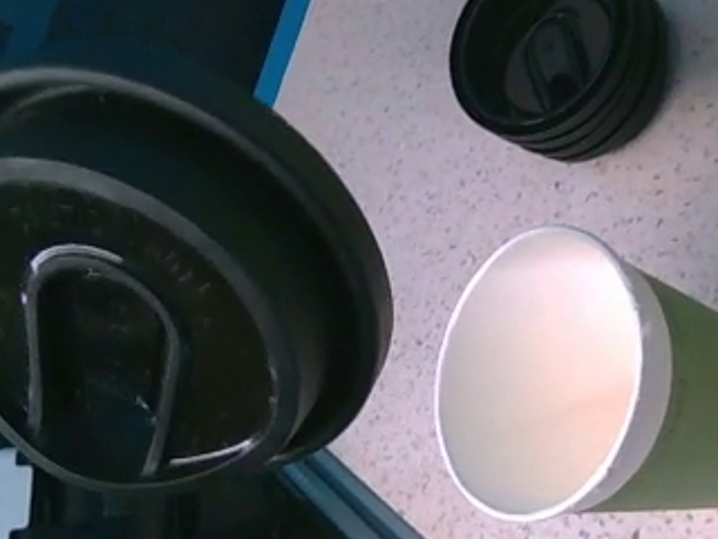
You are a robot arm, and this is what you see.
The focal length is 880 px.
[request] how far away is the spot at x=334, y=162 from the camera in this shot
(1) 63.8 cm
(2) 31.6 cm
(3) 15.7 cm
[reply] (1) 63.8 cm
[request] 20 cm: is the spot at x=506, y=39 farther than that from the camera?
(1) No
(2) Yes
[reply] (2) Yes
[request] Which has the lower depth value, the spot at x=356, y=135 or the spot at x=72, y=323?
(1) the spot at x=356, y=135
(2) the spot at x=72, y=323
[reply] (2) the spot at x=72, y=323
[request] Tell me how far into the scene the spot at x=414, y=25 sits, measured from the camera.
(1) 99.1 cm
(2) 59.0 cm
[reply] (2) 59.0 cm
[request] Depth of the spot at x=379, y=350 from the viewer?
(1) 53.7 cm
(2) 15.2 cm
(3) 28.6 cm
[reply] (2) 15.2 cm
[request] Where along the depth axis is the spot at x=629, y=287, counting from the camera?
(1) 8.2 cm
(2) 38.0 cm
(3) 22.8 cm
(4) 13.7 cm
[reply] (3) 22.8 cm
